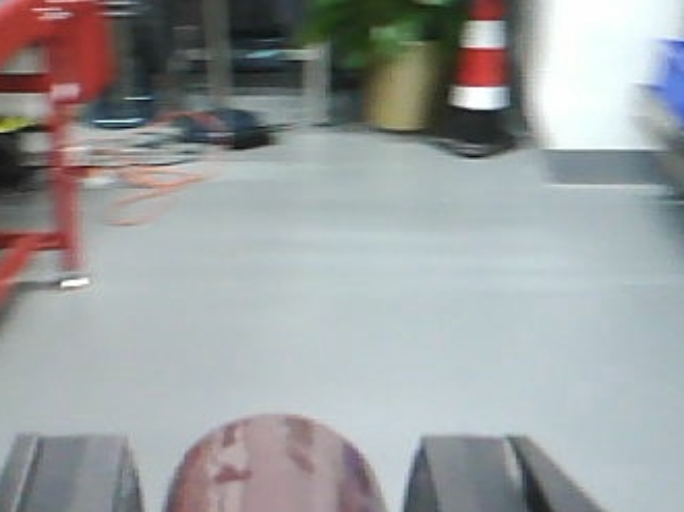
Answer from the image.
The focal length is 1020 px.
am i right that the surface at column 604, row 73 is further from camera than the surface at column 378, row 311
Yes.

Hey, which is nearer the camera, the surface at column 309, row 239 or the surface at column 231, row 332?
The surface at column 231, row 332.

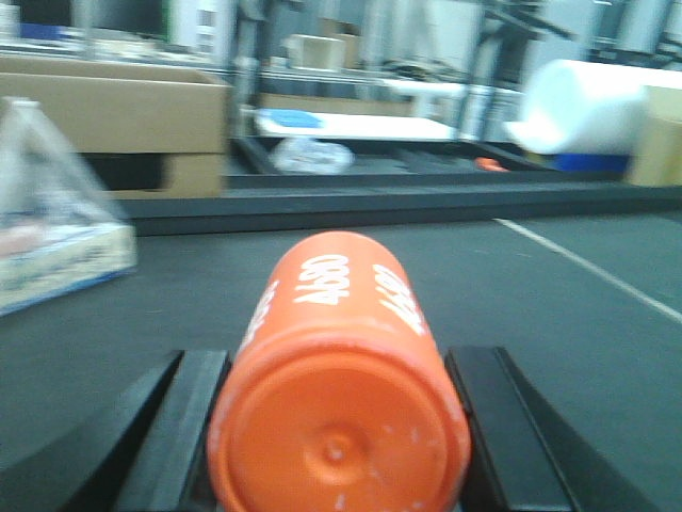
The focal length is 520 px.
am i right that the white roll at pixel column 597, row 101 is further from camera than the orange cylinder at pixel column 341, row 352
Yes.

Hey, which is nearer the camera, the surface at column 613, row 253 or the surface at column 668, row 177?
The surface at column 613, row 253.

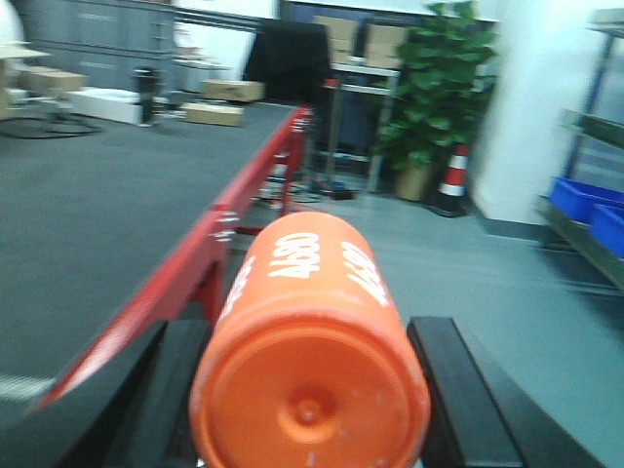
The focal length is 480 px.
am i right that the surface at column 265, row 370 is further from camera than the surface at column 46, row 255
No.

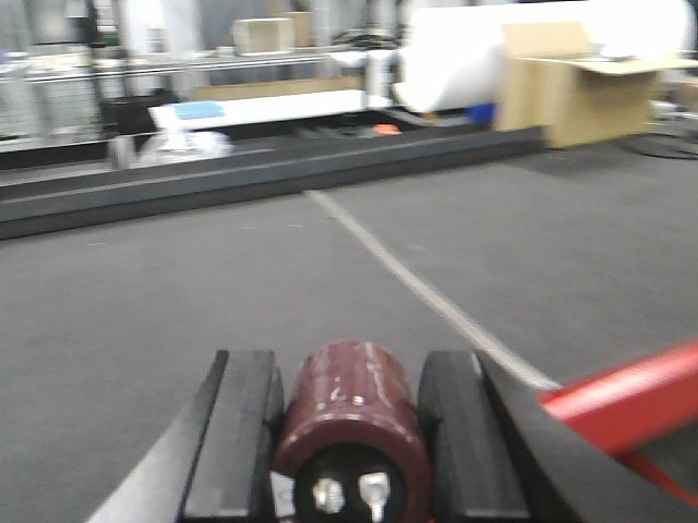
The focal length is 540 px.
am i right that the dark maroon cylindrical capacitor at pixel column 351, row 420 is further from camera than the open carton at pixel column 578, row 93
No.

